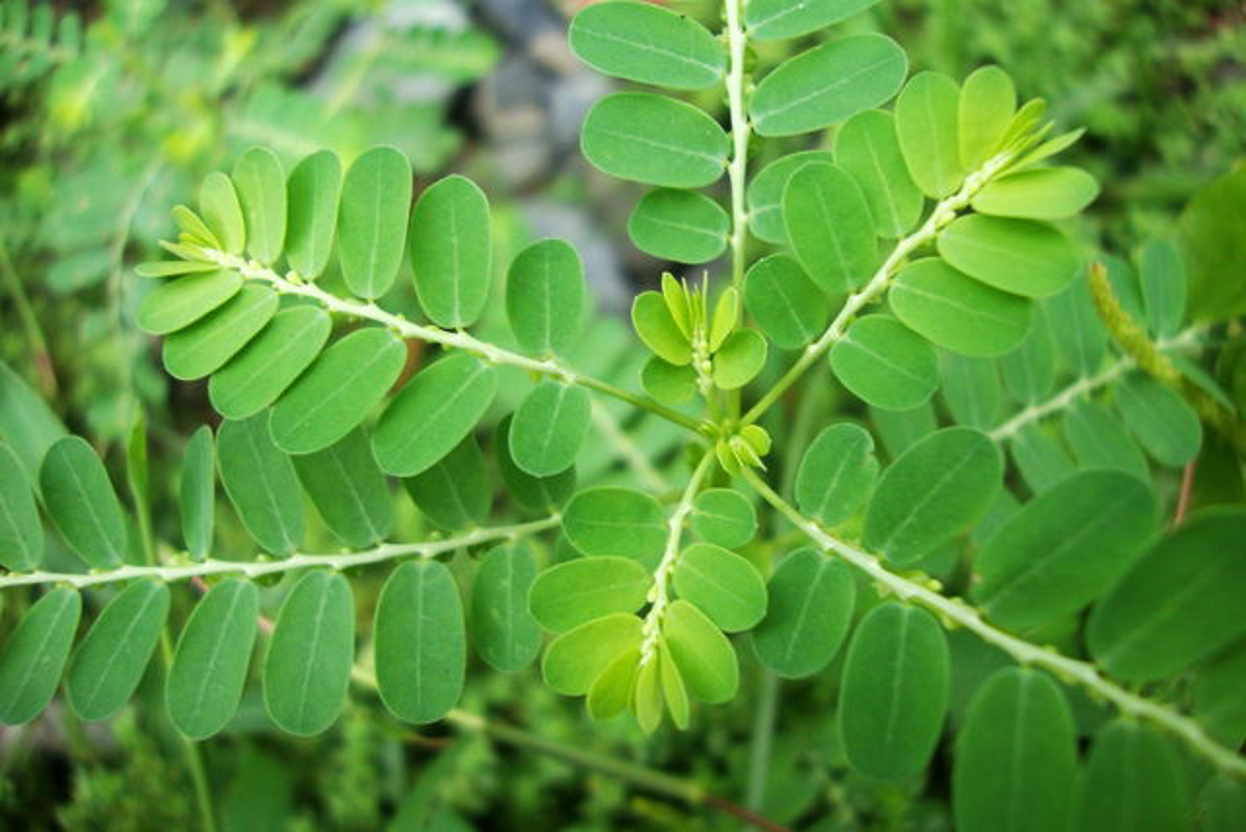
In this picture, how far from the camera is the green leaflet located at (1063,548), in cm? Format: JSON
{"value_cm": 9.0}
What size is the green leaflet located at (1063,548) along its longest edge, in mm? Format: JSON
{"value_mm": 13}
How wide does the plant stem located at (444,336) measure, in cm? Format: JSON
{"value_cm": 0.1}
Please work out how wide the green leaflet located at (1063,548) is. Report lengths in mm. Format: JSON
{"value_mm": 7}
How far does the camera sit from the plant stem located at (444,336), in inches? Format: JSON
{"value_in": 4.1}
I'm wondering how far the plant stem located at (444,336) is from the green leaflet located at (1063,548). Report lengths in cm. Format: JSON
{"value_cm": 4.7}
